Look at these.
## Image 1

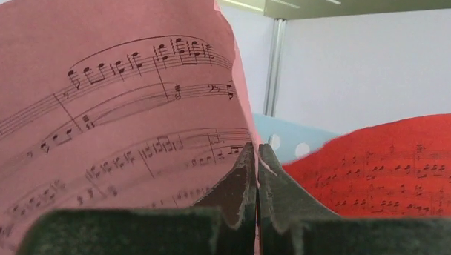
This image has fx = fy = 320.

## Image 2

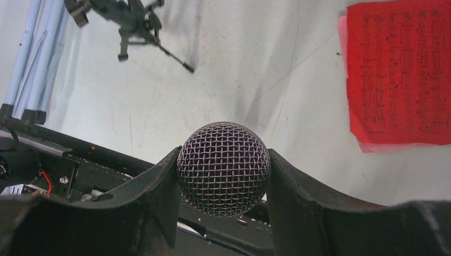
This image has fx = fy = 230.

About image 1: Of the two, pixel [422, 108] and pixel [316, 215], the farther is pixel [422, 108].
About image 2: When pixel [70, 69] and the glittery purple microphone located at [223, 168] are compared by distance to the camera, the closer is the glittery purple microphone located at [223, 168].
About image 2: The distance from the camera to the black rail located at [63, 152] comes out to 44.7 centimetres.
